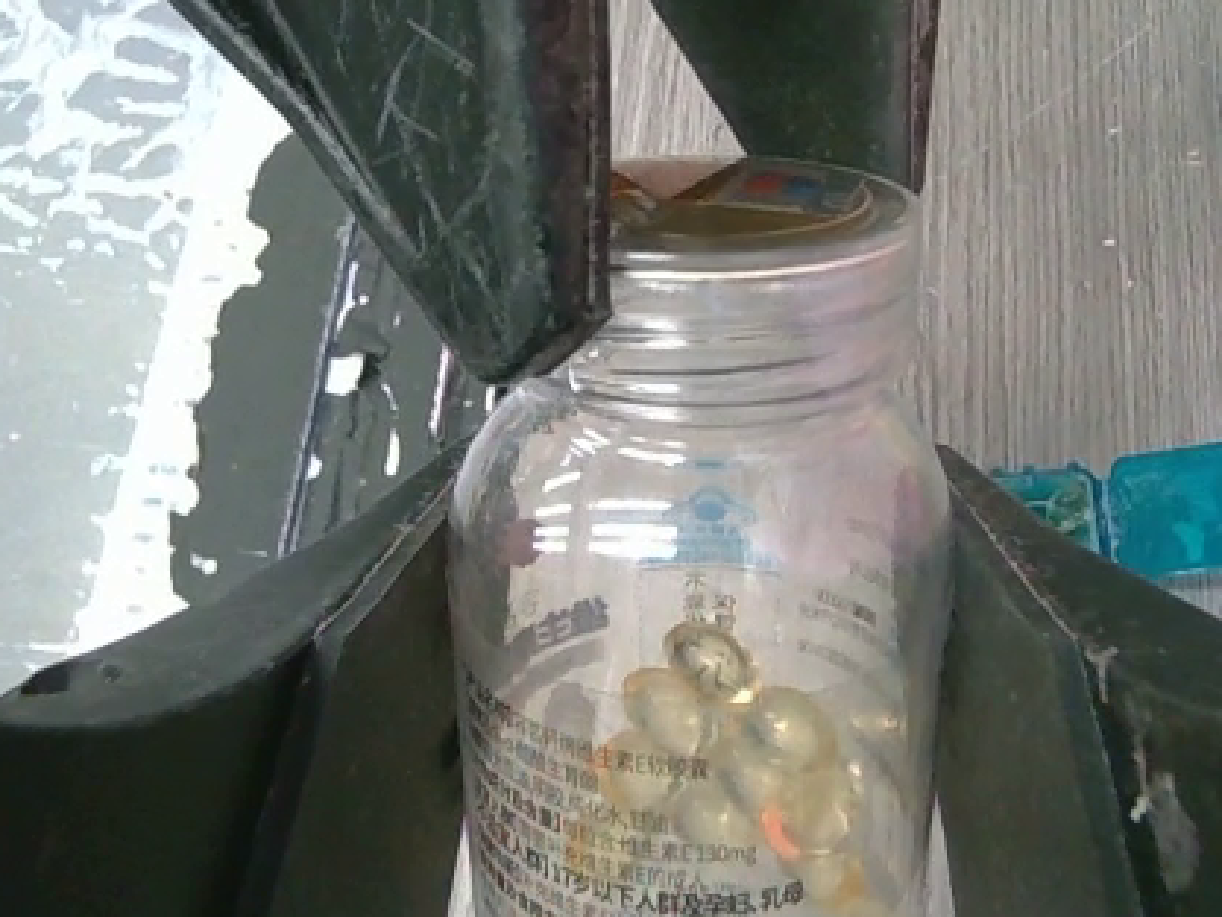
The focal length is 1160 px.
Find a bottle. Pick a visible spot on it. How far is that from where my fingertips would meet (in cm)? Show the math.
Where the fingertips would meet: at (703, 467), depth ≈ 14.9 cm
Bottle: at (698, 552), depth ≈ 9.7 cm
Forward = object depth - fingertip depth = 9.7 - 14.9 = -5.2 cm
Right of the fingertips ≈ 0.0 cm
Down from the fingertips ≈ 0.1 cm
Straight-line distance = √(forward² + right² + down²) = √((-5.2)² + 0.0² + 0.1²) = 5.2 cm
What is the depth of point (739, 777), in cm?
10.0
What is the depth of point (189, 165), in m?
0.408
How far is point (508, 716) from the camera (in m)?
0.103
